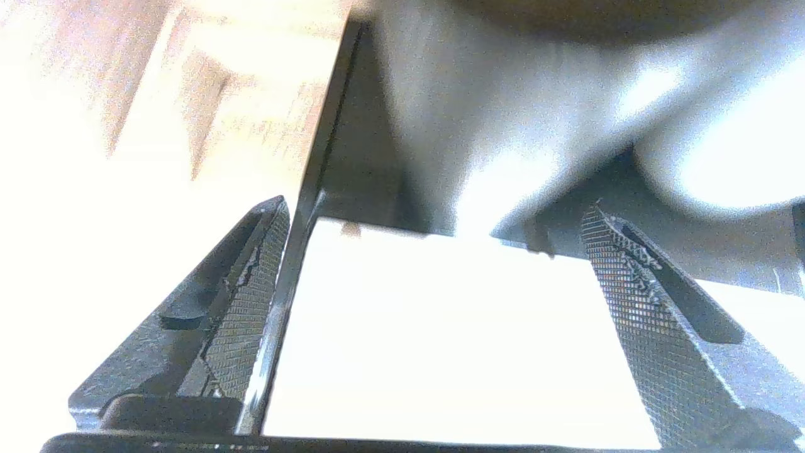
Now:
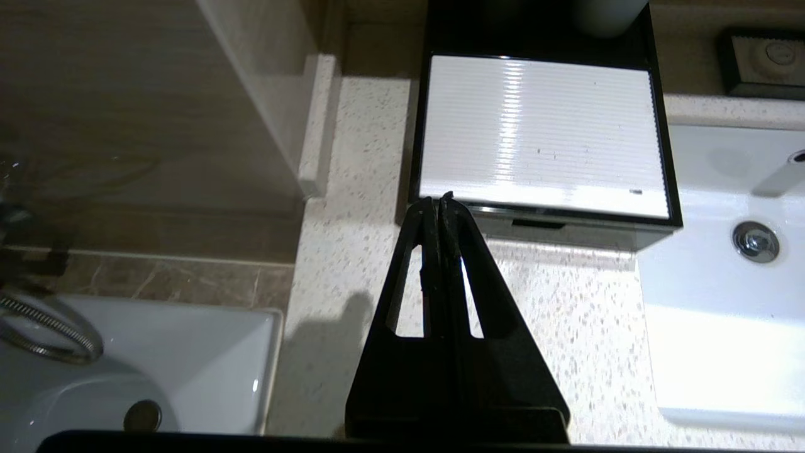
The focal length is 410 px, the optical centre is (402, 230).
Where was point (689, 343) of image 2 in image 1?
out of view
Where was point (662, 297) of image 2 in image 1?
out of view
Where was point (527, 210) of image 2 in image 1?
out of view
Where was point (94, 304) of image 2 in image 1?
out of view
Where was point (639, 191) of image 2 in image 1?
out of view
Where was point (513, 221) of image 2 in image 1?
out of view
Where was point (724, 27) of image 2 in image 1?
out of view
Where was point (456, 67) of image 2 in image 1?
[377, 257]
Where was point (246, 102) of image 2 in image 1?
out of view
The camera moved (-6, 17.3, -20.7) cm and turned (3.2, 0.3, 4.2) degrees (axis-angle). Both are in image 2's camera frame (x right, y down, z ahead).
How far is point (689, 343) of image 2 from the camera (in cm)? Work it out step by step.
Same point in image 1: out of view, so can't triangulate
Estimated depth ≈ 46.9 cm
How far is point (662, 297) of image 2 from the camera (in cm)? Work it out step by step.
Same point in image 1: out of view, so can't triangulate
Estimated depth ≈ 49.1 cm
